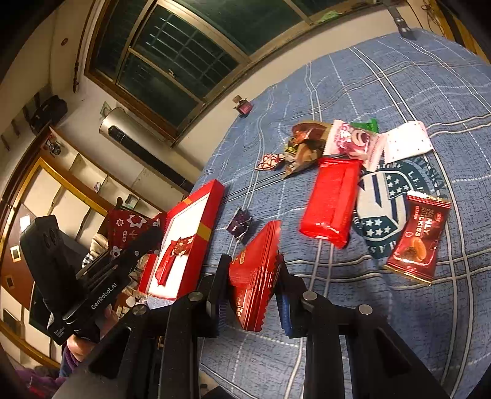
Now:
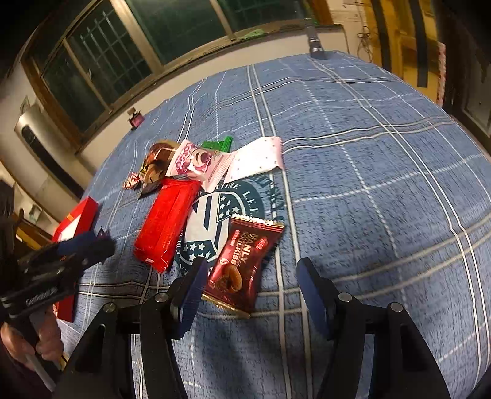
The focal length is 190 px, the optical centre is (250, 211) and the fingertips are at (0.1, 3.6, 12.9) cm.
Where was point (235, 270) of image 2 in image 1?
[419, 242]
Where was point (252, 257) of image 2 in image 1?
[434, 229]
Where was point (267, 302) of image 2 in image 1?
[442, 270]
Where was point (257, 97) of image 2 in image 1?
[384, 81]
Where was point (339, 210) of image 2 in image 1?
[481, 191]
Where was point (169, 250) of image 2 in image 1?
[345, 227]
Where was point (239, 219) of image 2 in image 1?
[414, 196]
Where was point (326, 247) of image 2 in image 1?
[477, 222]
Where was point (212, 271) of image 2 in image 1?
[396, 244]
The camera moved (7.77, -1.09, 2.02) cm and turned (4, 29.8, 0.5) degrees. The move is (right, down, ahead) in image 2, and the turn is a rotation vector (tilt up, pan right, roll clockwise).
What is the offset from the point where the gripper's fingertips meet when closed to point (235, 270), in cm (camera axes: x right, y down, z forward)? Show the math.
Same point in image 1: (419, 242)
Lens distortion: too large to triangulate
Depth by eye ≈ 13.4 cm
Right of the camera = (x − centre x) × depth / focal length = (235 − 250) × 13.4 / 190 = -1.1 cm
Down from the camera = (y − centre y) × depth / focal length = (270 − 211) × 13.4 / 190 = 4.2 cm
Offset = (right, down, depth) − fingertips = (-1.1, 4.2, 13.4) − (0.1, 3.6, 12.9) = (-1.2, 0.6, 0.5) cm
Between the fingers? yes
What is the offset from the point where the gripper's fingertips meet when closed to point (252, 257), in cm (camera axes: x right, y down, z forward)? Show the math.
Same point in image 1: (434, 229)
Lens distortion: too large to triangulate
Depth by eye ≈ 13.4 cm
Right of the camera = (x − centre x) × depth / focal length = (252 − 250) × 13.4 / 190 = 0.1 cm
Down from the camera = (y − centre y) × depth / focal length = (257 − 211) × 13.4 / 190 = 3.2 cm
Offset = (right, down, depth) − fingertips = (0.1, 3.2, 13.4) − (0.1, 3.6, 12.9) = (0.0, -0.4, 0.5) cm
Between the fingers? maybe
